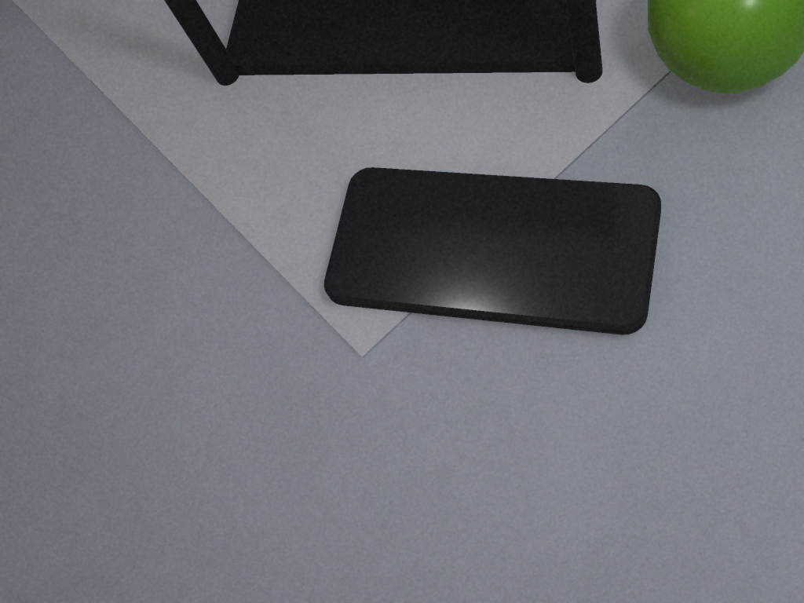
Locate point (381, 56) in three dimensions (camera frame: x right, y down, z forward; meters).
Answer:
(-0.011, -0.131, 0.564)

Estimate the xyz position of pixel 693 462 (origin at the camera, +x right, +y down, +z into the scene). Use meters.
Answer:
(0.125, 0.069, 0.450)

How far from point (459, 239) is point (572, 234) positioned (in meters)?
0.05

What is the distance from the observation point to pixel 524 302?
48.7cm

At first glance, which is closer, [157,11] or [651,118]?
[651,118]

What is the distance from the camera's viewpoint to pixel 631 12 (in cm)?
54.9

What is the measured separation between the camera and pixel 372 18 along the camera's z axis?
57.6cm

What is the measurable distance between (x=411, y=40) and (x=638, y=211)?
16.0 cm

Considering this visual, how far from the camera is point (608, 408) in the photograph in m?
0.47

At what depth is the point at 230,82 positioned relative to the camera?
1.935 ft

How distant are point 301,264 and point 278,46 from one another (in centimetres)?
13.4

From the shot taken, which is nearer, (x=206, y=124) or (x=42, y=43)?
(x=206, y=124)

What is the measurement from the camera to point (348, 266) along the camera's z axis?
51.7cm

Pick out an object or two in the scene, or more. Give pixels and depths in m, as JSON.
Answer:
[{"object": "phone", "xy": [497, 248], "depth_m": 0.502}]

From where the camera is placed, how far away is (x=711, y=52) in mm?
470

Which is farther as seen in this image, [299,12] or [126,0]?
[126,0]

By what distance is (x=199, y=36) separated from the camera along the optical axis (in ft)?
1.81

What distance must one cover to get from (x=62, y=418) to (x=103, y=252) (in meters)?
0.09
